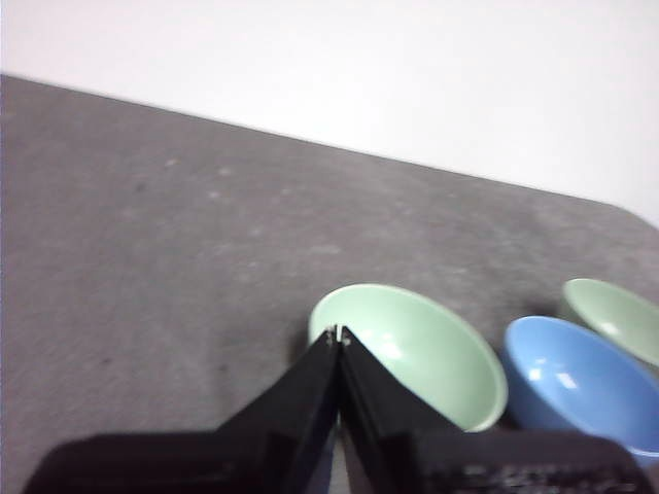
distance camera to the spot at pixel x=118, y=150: 55 cm
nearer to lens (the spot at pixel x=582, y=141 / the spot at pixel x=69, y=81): The spot at pixel x=69, y=81
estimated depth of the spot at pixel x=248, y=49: 70 cm
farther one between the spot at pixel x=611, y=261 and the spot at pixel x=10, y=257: The spot at pixel x=611, y=261
